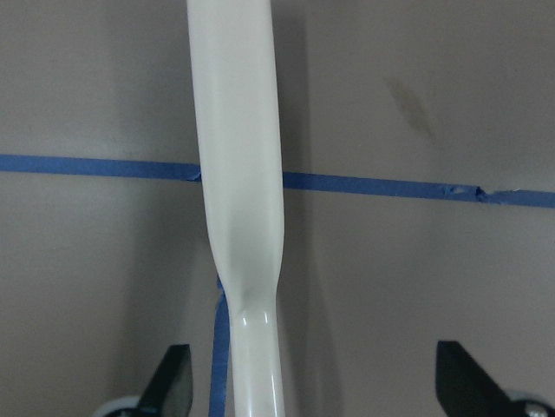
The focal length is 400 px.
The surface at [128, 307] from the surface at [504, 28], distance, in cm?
Somewhere around 28.3cm.

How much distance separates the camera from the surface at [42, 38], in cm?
That's 22.9cm.

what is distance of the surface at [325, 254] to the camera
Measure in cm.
Roughly 25.0cm.

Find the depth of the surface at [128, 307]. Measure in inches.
About 9.8in.

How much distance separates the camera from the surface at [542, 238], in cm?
Depth: 25.5cm.

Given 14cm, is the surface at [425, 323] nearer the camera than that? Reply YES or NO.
NO

